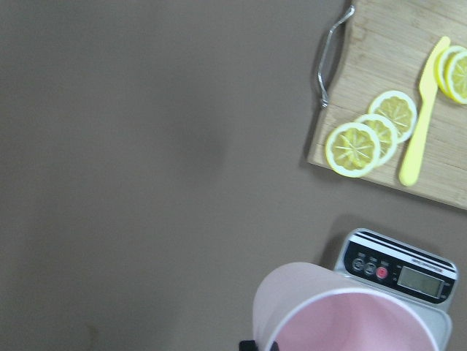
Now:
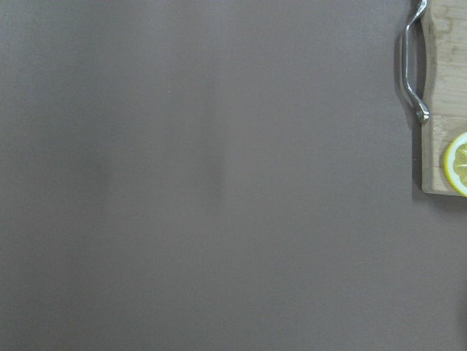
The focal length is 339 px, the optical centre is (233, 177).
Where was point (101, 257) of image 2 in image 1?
out of view
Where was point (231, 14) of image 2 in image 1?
out of view
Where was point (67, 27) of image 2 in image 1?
out of view
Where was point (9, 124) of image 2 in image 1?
out of view
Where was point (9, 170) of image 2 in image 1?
out of view
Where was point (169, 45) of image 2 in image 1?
out of view
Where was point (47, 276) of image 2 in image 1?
out of view
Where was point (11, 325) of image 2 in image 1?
out of view
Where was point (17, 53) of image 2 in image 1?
out of view
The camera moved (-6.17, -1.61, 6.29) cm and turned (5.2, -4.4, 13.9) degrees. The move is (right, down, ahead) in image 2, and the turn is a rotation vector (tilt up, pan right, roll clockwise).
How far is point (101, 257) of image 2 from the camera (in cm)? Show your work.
Match in image 1: out of view, so can't triangulate
Depth ≈ 28.0 cm
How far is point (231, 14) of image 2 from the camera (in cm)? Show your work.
Match in image 1: out of view, so can't triangulate
Depth ≈ 31.3 cm
